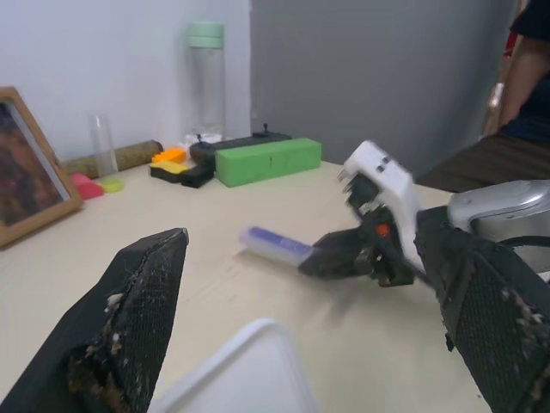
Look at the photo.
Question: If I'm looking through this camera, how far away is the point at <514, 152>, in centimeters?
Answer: ~89.2 centimeters.

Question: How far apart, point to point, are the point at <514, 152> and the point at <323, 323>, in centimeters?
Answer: ~88.6 centimeters.

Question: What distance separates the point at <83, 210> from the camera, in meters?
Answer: ~0.481 meters.

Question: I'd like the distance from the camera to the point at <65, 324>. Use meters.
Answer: ~0.060 meters.

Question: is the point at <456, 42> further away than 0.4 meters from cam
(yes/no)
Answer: Yes.

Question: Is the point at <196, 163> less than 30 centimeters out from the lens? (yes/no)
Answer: No.

